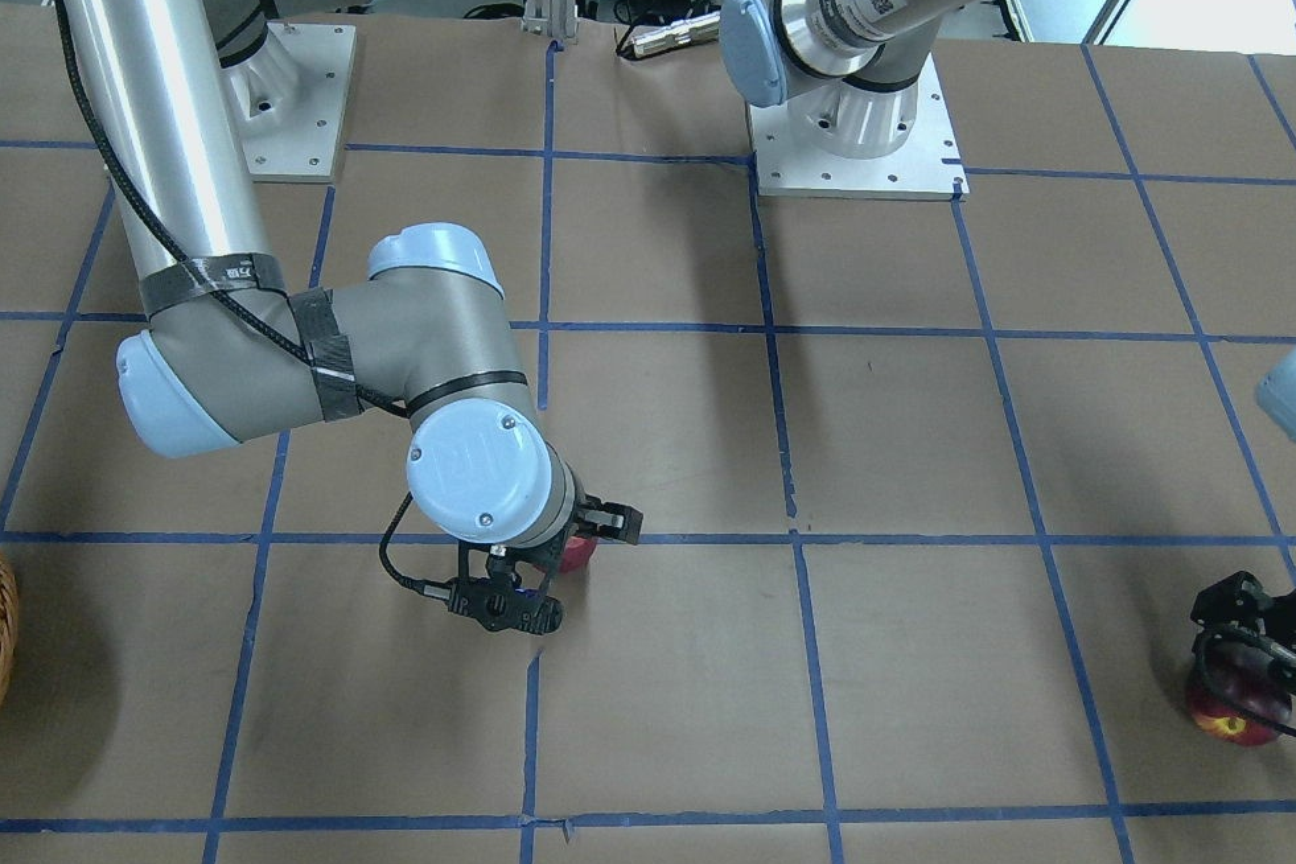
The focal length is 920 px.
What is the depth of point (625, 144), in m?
1.10
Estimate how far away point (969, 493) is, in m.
0.90
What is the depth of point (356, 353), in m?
0.53
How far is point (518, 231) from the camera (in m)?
1.03
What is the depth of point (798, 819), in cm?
74.4
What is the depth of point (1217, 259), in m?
1.06
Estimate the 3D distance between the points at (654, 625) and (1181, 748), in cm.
46.2
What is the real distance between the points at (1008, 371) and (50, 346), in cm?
98.8
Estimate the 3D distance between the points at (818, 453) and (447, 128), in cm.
58.3
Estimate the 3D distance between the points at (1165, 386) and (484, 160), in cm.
79.2
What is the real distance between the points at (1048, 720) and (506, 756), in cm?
46.5
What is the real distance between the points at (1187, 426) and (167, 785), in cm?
100.9
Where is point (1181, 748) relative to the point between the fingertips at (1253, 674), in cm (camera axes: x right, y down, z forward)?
-5.4, 6.7, 1.1
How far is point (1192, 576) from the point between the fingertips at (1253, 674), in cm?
10.9
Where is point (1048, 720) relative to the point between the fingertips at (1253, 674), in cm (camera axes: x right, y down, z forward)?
-16.6, 4.5, 1.6
